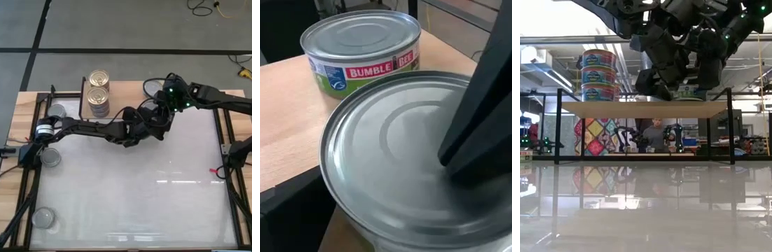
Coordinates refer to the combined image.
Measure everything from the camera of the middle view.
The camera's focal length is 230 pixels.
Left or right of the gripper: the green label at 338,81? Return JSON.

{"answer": "left"}

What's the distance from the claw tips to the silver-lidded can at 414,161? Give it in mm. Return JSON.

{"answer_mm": 24}

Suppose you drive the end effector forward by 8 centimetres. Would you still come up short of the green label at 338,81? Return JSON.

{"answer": false}

